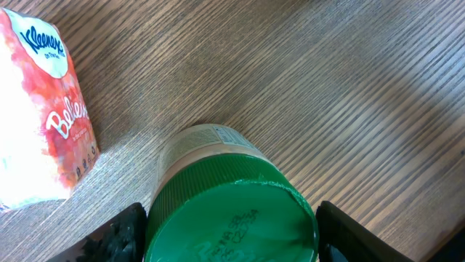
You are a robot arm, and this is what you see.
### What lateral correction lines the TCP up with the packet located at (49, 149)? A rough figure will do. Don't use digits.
left by seven centimetres

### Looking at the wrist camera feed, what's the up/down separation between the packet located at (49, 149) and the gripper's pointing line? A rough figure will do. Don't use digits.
up by three centimetres

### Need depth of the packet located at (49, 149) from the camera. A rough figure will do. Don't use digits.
nine centimetres

